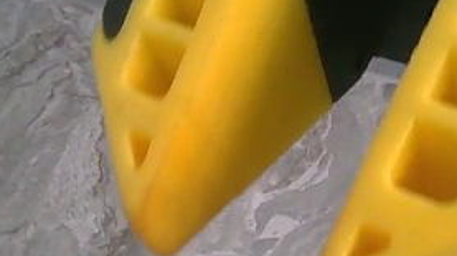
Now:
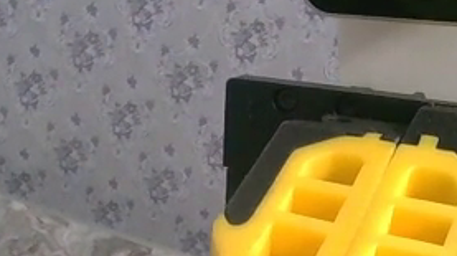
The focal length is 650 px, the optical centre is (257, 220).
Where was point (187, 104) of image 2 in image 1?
out of view
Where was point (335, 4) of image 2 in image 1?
moved
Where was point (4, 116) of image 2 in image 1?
out of view
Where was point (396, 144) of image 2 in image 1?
moved
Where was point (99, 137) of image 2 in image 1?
out of view
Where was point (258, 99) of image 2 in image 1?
moved
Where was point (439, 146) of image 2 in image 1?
moved
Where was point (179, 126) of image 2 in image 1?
out of view
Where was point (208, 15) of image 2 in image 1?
out of view
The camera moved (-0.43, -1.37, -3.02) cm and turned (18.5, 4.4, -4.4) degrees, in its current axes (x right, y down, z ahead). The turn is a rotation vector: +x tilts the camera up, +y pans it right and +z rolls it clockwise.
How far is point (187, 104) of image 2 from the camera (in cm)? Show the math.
Same point in image 1: out of view, so can't triangulate
Depth ≈ 72.3 cm
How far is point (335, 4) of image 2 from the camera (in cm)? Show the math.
Same point in image 1: it moved, so can't triangulate
Depth ≈ 14.9 cm
